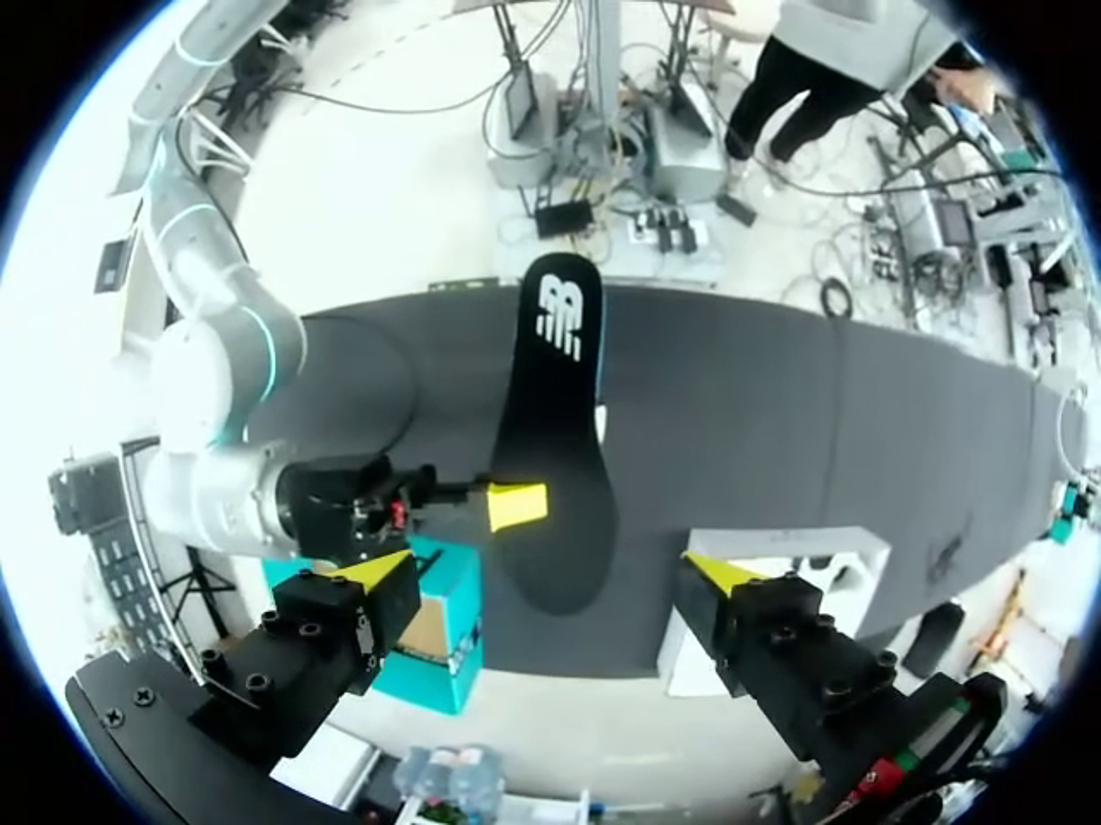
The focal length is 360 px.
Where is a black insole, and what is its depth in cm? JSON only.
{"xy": [556, 557], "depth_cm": 24.1}
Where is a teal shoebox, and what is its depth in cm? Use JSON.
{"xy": [434, 666], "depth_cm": 57.8}
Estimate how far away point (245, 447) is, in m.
0.208
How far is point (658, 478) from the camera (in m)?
0.528
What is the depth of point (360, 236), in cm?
130.2
